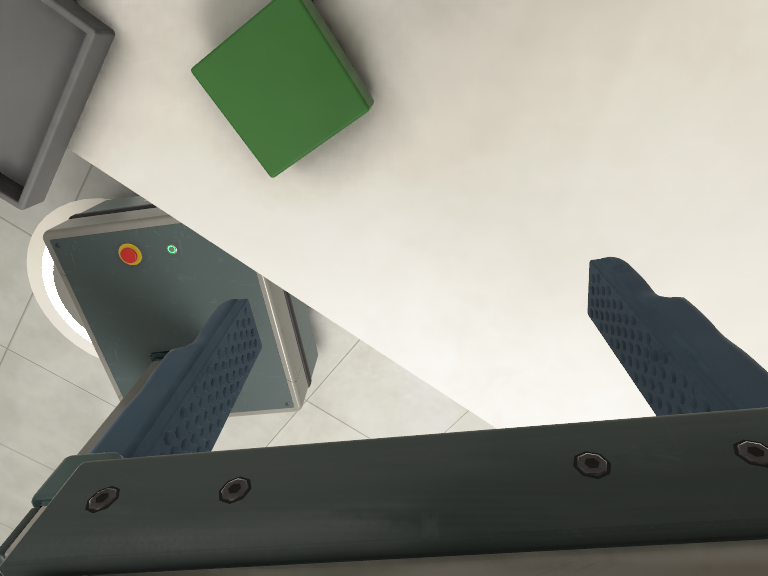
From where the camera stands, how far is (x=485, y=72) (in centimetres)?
28.9

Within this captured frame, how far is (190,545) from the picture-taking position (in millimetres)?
64

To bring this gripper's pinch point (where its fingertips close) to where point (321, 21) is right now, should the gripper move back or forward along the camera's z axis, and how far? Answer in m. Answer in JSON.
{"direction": "forward", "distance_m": 0.105}

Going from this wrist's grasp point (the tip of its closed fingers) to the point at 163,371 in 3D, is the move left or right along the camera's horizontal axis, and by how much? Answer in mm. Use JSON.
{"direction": "left", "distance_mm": 69}

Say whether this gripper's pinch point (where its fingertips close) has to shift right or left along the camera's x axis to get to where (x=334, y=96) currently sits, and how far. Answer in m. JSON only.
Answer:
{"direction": "left", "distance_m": 0.037}

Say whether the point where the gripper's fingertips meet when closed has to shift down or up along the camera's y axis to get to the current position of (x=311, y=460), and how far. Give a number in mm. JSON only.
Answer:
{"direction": "down", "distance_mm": 20}

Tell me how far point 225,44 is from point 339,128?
0.233 feet

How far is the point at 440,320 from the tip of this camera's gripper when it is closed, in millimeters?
205

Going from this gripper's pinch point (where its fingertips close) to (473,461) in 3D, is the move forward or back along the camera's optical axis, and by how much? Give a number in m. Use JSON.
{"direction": "back", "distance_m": 0.094}

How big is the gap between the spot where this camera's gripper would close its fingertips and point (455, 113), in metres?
0.181

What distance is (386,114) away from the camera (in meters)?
0.302

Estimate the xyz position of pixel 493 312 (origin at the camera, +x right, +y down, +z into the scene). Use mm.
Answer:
(81, 18, 360)

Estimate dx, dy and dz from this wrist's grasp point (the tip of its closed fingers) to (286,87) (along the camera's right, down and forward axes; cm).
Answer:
(-6.3, -11.3, 9.7)

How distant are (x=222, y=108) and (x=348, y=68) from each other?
0.072 meters

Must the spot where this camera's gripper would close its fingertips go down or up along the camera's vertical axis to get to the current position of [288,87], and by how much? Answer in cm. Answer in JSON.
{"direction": "up", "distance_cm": 11.3}

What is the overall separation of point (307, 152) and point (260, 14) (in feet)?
0.232

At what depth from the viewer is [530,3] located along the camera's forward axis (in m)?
0.273

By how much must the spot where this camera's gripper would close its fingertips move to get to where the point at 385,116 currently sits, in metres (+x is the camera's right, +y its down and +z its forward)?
(-0.010, -0.112, 0.140)

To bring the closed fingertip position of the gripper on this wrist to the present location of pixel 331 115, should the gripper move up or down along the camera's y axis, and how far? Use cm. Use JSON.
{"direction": "up", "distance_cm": 10.0}

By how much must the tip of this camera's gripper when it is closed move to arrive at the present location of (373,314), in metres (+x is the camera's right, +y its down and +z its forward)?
(-0.019, 0.014, 0.202)
